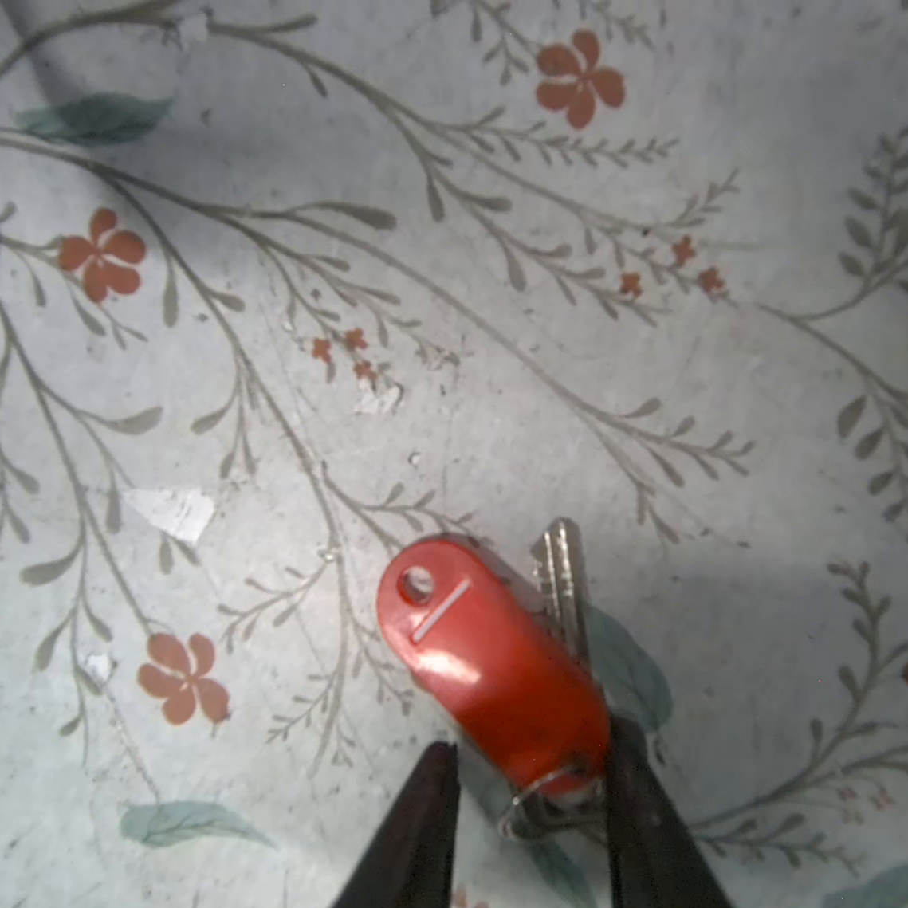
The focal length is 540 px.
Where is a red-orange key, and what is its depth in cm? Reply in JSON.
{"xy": [510, 685], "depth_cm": 9.2}
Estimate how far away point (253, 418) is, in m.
0.10
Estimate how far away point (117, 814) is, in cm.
10.7
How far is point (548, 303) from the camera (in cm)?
9.2
